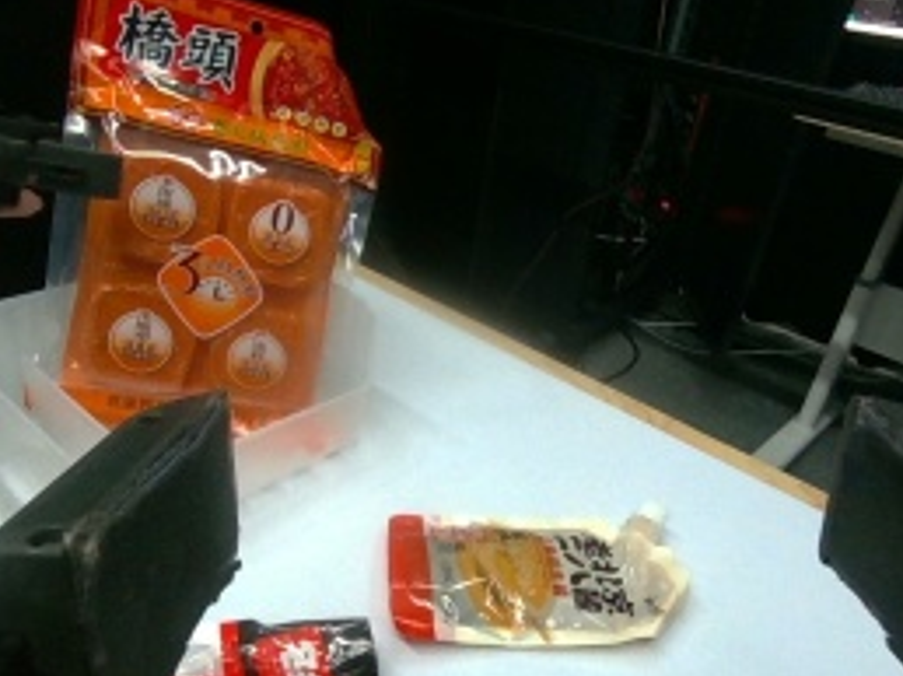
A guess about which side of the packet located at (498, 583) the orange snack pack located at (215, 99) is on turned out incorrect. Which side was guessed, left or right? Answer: Right
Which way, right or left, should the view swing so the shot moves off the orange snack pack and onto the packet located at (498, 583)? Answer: Right
